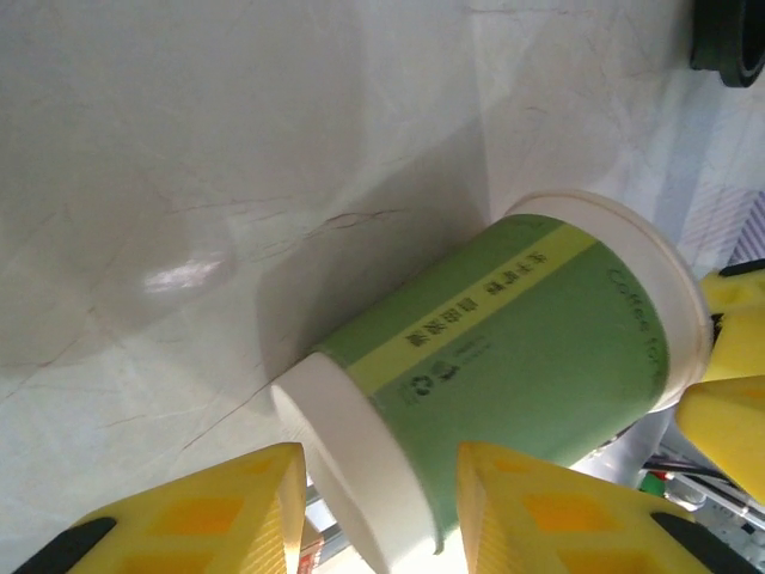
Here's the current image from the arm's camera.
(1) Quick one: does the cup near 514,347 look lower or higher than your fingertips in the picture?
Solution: higher
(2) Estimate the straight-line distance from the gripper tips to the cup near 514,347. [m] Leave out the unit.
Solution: 0.049
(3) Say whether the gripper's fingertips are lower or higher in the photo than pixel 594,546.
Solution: higher
